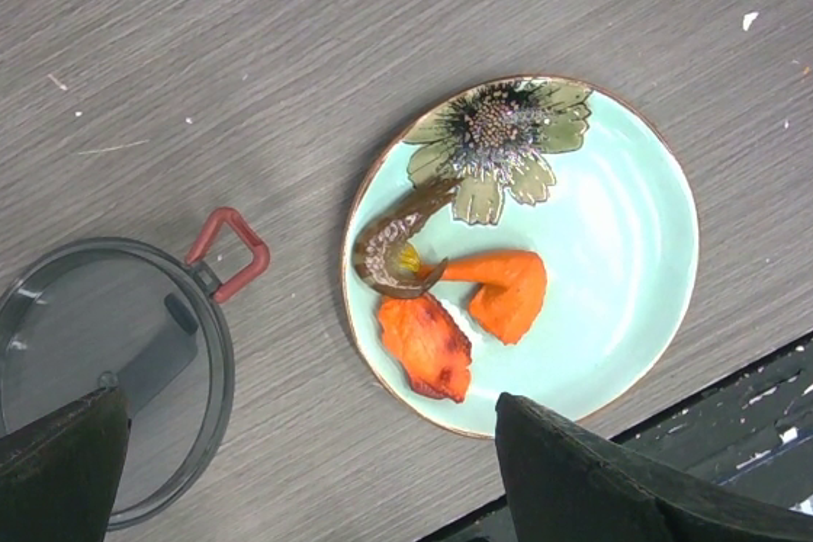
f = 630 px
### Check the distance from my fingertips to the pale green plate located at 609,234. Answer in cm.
27.2

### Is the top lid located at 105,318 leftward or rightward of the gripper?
left

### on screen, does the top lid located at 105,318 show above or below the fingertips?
above

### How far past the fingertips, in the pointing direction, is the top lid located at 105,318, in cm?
14.4

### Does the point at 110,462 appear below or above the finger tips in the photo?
below

